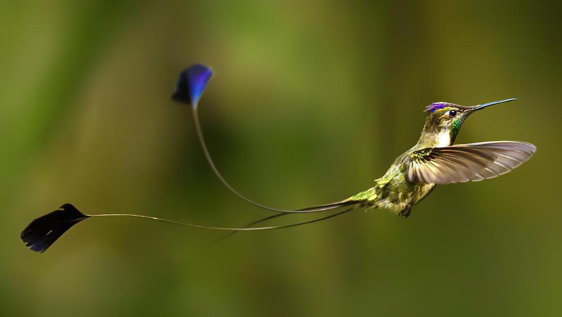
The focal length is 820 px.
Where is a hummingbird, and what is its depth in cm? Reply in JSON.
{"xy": [382, 193], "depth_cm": 32.5}
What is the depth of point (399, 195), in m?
0.318
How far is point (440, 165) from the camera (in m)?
0.288
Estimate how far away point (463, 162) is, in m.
0.281
